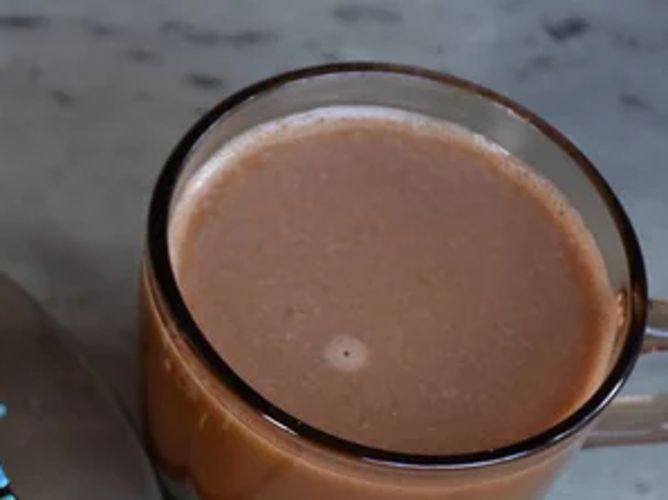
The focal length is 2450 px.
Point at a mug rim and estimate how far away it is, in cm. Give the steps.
Position in the image: (348, 445)
Endpoints: (151, 202), (639, 350)
Apparent size = sqrt((639 - 151)^2 + (350 - 202)^2) = 510 px
Actual size: about 7.8 cm
Distance = focal length * actual size / apparent size = 2450 * 7.8 / 510 = 37.5 cm
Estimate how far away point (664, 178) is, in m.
0.48
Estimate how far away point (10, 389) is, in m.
0.41
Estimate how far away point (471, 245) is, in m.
0.40
